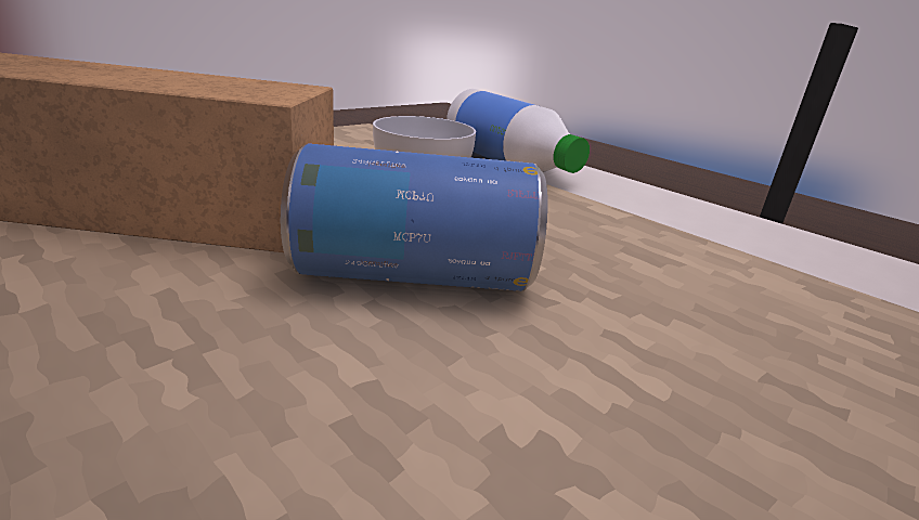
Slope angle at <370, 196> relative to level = 55 degrees
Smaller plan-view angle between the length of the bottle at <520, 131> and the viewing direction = 38 degrees
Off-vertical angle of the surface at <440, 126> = 2 degrees
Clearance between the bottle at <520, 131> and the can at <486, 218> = 14.7 centimetres
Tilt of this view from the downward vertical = 64 degrees
